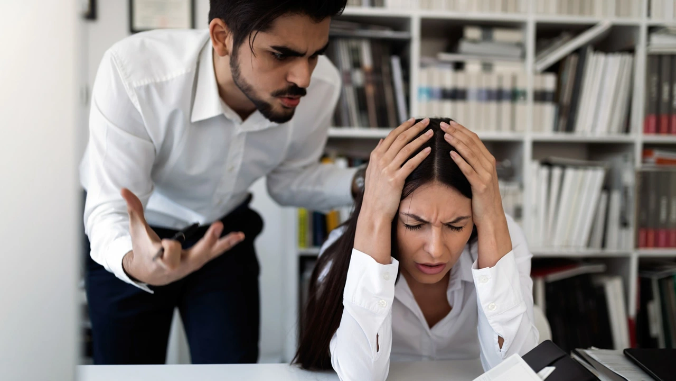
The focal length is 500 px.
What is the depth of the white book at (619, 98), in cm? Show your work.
Edge pixels: (630, 54), (616, 133)
Real size ~ 34.4 cm
Size in pixels = sqrt((630 - 616)**2 + (133 - 54)**2) = 80 px
Depth = focal length * real size / size in pixels = 500 * 34.4 / 80 = 215.0 cm
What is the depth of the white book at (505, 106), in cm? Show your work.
Edge pixels: (504, 73), (504, 131)
Real size ~ 24.6 cm
Size in pixels = 131 - 73 = 58 px
Depth = focal length * real size / size in pixels = 500 * 24.6 / 58 = 212.1 cm
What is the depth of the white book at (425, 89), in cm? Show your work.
Edge pixels: (424, 67), (424, 117)
Real size ~ 20.8 cm
Size in pixels = 117 - 67 = 50 px
Depth = focal length * real size / size in pixels = 500 * 20.8 / 50 = 208.0 cm
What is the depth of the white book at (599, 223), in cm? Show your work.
Edge pixels: (604, 190), (594, 249)
Real size ~ 26.4 cm
Size in pixels = sqrt((604 - 594)**2 + (249 - 190)**2) = 60 px
Depth = focal length * real size / size in pixels = 500 * 26.4 / 60 = 220.0 cm
